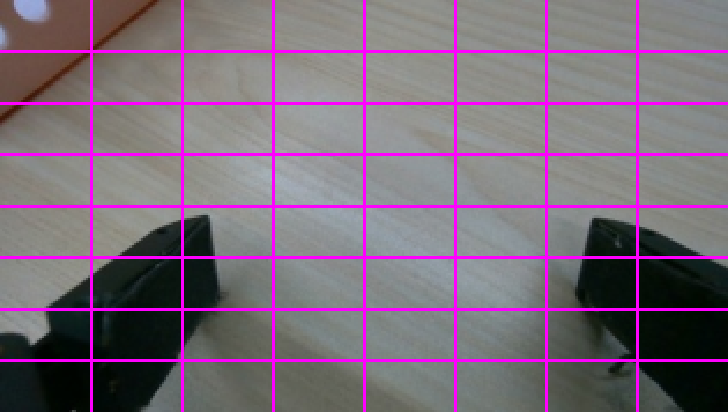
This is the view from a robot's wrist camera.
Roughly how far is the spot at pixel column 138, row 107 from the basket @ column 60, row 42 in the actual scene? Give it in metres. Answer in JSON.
{"estimate_m": 0.036}
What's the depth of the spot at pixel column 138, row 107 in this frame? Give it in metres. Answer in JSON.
{"estimate_m": 0.127}
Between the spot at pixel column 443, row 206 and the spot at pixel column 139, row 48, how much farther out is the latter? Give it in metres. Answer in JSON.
{"estimate_m": 0.028}
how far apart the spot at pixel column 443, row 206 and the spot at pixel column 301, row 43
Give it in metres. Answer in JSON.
{"estimate_m": 0.083}
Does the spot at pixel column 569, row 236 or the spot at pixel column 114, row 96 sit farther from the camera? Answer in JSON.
{"estimate": "spot at pixel column 114, row 96"}
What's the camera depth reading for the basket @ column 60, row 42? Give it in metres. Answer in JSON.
{"estimate_m": 0.128}
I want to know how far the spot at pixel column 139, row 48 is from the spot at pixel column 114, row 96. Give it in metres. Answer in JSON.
{"estimate_m": 0.024}
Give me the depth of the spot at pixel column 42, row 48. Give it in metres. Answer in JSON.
{"estimate_m": 0.124}
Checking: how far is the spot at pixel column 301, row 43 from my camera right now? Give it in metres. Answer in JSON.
{"estimate_m": 0.141}
